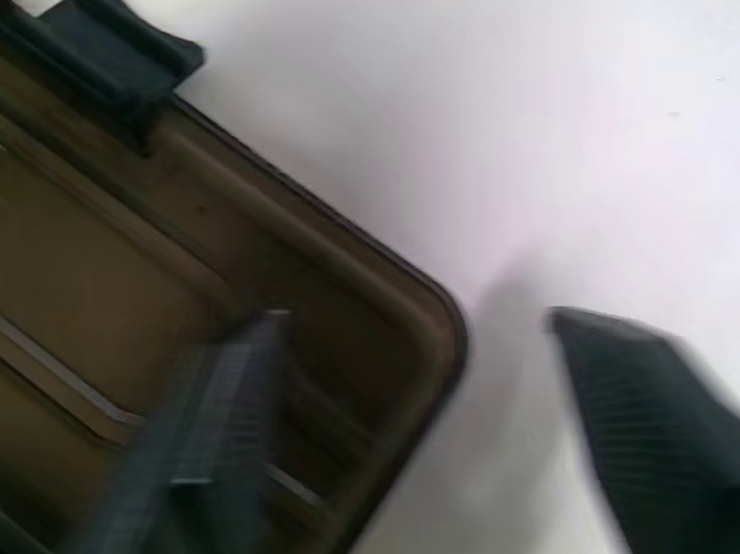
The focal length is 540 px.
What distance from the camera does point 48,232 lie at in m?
0.110

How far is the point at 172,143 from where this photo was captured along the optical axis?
117mm

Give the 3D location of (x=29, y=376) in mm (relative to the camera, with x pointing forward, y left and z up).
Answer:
(102, 68, -20)

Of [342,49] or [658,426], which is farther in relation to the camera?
[342,49]

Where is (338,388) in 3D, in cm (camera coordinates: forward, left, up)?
(10.5, 0.6, -2.2)

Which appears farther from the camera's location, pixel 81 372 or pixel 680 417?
pixel 81 372

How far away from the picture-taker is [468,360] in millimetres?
112

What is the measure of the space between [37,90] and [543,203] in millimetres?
121

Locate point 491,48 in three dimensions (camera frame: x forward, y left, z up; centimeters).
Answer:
(14.8, -3.3, 6.2)

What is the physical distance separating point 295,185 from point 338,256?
0.064 ft

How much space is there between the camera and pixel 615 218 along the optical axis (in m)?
0.137

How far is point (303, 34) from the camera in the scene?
0.137 m

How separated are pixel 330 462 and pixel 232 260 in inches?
1.81

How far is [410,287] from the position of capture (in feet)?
0.379

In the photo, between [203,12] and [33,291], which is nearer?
[33,291]

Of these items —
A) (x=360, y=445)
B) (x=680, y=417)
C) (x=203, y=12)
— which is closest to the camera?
(x=680, y=417)

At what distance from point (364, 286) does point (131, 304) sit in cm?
4.9

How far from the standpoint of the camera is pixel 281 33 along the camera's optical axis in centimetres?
13.6

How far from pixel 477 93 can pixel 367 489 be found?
10.1cm

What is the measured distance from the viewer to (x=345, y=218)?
119 mm

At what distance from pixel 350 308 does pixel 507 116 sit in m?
0.069

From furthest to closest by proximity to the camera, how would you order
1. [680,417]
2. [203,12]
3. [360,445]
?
[203,12]
[360,445]
[680,417]

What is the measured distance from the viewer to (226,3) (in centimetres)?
13.5
